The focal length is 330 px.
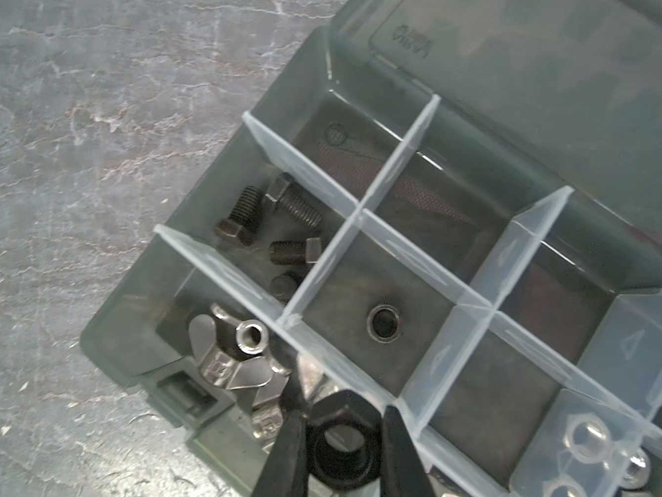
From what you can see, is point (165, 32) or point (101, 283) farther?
point (165, 32)

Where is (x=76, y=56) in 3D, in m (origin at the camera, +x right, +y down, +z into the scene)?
(-0.181, -0.128, 0.243)

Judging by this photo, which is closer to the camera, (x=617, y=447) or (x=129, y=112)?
(x=617, y=447)

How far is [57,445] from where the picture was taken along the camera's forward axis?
0.206m

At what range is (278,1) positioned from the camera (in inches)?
9.33

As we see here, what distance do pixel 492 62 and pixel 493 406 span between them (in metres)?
0.202

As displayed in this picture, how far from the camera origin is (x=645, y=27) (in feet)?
0.690

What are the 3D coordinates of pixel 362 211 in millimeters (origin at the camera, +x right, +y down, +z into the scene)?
(15, -16, 154)

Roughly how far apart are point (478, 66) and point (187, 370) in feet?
0.828

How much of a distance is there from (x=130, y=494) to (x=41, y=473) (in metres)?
0.055

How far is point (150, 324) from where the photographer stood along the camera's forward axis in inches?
7.98

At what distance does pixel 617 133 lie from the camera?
20.3cm

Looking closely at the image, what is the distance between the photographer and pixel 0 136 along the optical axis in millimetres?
238

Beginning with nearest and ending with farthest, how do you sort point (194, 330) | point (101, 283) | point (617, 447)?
point (617, 447)
point (194, 330)
point (101, 283)

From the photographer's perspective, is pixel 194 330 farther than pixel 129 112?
No

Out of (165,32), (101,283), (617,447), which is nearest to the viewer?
(617,447)

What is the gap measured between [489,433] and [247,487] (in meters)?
0.132

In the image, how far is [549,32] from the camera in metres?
0.215

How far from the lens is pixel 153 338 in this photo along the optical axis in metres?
0.200

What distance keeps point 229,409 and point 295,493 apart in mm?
137

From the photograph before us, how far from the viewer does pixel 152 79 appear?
23.6 cm

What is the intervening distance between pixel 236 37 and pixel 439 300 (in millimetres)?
217

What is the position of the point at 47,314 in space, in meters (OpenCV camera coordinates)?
(-0.178, 0.039, 0.218)
